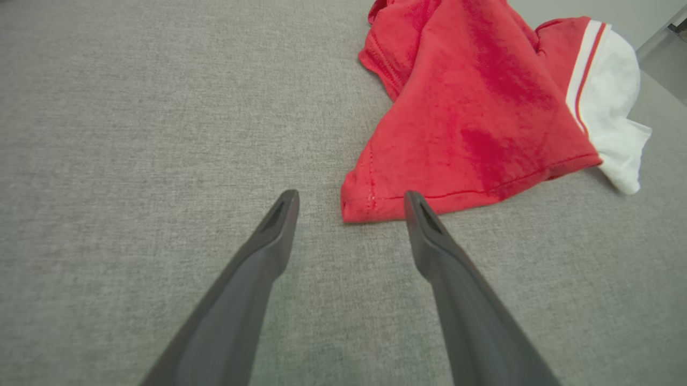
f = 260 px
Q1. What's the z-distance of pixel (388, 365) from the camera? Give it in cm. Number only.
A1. 10.3

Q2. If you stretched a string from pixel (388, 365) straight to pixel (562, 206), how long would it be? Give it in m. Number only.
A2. 0.151

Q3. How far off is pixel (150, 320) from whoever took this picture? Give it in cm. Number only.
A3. 9.3

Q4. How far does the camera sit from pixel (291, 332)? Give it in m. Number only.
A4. 0.101

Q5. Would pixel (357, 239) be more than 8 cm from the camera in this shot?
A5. yep

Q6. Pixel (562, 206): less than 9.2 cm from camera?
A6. nope

